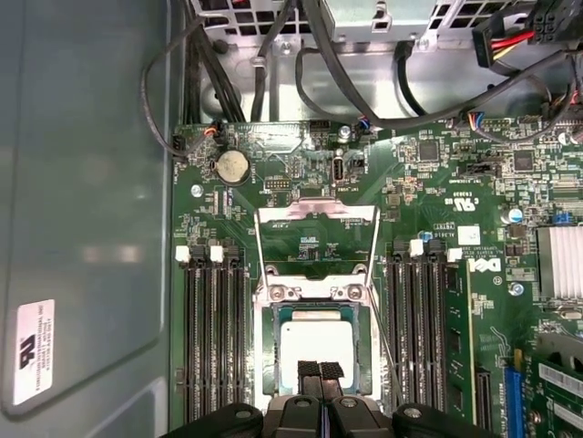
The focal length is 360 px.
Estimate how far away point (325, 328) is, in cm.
21.1
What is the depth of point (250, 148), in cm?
23.1
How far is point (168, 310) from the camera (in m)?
0.224
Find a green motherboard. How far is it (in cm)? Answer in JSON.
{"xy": [395, 237], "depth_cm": 22.2}
